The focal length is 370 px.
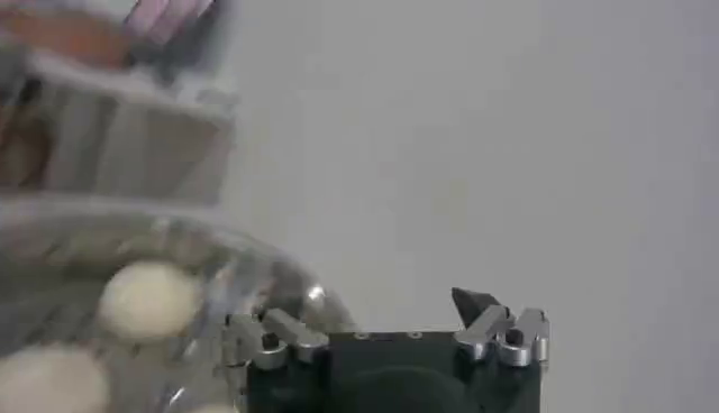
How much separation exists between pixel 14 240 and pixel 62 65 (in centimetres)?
50.2

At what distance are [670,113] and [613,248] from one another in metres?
0.14

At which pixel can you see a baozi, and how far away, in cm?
(149,301), 30.3 cm

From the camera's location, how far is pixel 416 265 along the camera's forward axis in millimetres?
537

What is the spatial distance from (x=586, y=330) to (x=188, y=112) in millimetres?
773

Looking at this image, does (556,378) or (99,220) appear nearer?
(99,220)

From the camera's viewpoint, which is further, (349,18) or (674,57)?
(349,18)

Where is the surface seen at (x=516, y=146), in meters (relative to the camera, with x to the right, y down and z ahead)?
(0.190, -0.080, 0.450)

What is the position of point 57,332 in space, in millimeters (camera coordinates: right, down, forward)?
(-236, 94, 281)

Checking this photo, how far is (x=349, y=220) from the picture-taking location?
61.9cm

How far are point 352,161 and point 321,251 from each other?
0.552 feet

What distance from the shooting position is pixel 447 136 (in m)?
0.52

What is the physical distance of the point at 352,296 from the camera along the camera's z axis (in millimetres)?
603

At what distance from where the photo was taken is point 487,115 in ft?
1.58

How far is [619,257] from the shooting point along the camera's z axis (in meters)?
0.36

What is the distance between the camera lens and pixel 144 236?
0.34 metres

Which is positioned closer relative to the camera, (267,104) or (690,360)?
(690,360)

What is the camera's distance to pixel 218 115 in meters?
0.80
